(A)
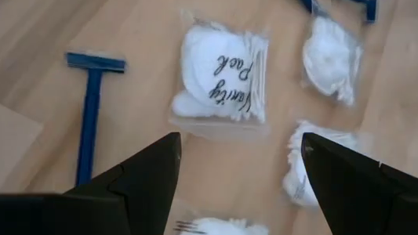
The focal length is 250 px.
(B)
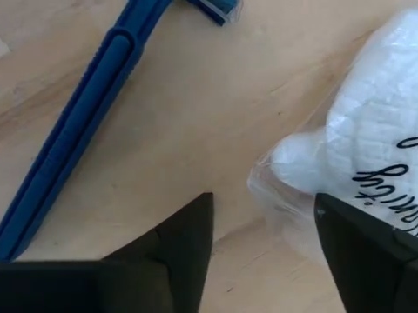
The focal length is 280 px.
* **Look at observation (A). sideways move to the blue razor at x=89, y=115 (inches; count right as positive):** -4.0
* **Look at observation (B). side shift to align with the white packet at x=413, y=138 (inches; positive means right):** 1.8
